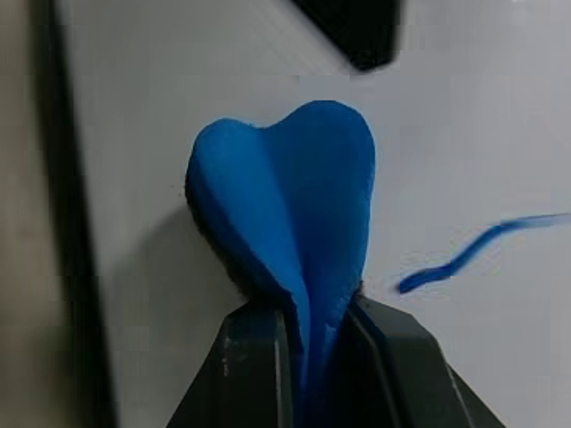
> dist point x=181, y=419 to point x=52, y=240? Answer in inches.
2.9 inches
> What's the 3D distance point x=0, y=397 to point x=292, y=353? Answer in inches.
2.4 inches
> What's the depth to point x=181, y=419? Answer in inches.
2.7 inches
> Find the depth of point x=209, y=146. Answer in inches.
4.3 inches
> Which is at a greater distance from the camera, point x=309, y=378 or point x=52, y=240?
point x=52, y=240
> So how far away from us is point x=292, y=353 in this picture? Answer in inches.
3.4 inches
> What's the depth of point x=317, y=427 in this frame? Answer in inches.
3.3 inches
